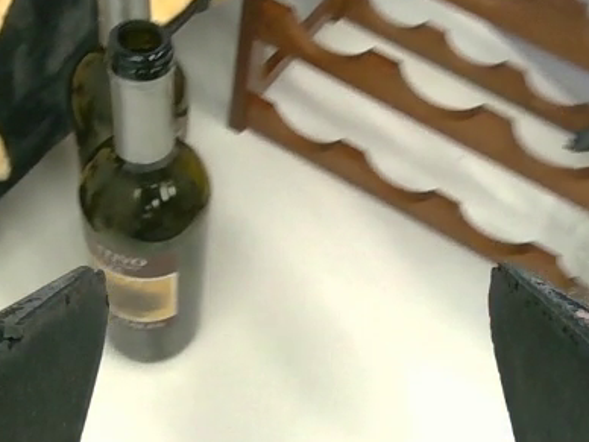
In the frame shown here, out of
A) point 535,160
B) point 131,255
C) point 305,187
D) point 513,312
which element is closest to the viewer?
point 513,312

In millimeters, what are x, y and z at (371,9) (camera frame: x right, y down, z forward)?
(86, -236, 724)

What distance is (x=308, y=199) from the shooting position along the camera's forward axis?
1.987 feet

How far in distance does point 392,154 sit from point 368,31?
0.583 ft

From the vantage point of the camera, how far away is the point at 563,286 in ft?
1.863

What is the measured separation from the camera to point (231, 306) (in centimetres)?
53.7

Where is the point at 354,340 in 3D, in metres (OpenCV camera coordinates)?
(0.049, 0.097, 0.537)

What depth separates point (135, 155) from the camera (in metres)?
0.323

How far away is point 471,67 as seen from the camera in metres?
0.700

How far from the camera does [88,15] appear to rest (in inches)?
17.25

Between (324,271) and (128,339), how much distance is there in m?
0.181

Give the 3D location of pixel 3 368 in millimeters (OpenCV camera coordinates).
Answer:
(-43, 22, 99)

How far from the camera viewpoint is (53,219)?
0.552m

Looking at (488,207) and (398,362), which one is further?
(488,207)

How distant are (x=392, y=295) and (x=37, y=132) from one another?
1.020 ft

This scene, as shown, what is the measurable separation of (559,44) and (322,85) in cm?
30.9

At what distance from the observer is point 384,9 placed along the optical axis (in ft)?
2.526

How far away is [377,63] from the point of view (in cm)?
49.9

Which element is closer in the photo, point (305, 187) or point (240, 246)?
point (240, 246)

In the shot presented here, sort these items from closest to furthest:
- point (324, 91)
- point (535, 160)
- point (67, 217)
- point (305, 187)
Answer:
1. point (535, 160)
2. point (67, 217)
3. point (305, 187)
4. point (324, 91)

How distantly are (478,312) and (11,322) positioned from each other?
1.673 feet

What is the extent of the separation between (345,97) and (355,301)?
23.3 cm

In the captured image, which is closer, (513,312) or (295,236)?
(513,312)
